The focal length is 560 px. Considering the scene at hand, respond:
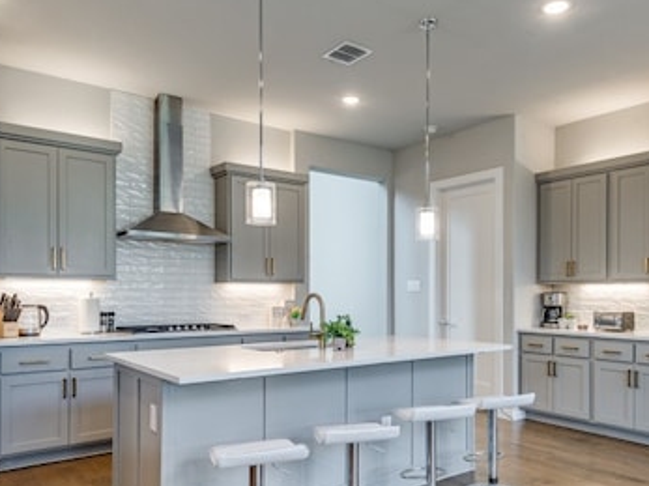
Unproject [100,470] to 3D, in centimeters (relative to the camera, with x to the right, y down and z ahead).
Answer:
(-162, 165, 406)

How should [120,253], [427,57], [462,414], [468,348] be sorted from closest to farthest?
1. [462,414]
2. [468,348]
3. [427,57]
4. [120,253]

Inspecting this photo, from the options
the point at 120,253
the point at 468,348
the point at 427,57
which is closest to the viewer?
the point at 468,348

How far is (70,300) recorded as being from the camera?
4.86 meters

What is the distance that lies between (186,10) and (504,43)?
7.20ft

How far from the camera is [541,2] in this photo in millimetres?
3562

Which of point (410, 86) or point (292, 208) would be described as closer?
point (410, 86)

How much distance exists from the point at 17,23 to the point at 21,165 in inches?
38.8

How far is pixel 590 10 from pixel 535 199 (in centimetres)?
245

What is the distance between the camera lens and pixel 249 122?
6.11 metres

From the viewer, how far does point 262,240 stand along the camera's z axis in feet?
18.9

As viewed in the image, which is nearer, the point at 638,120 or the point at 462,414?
the point at 462,414

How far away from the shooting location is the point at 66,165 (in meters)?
4.67

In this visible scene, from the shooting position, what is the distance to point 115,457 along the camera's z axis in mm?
3173

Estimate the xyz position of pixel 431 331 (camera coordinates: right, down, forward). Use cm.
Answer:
(124, 104, 638)

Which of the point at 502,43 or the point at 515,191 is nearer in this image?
the point at 502,43

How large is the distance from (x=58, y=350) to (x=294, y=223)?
8.56ft

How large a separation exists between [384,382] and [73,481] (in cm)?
224

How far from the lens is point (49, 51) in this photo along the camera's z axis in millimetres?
4509

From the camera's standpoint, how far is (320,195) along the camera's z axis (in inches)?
289

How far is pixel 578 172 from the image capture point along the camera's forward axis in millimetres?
5400

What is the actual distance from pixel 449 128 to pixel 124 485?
4.69 meters

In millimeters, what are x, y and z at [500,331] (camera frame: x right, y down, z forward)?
(1810, 918, 5610)
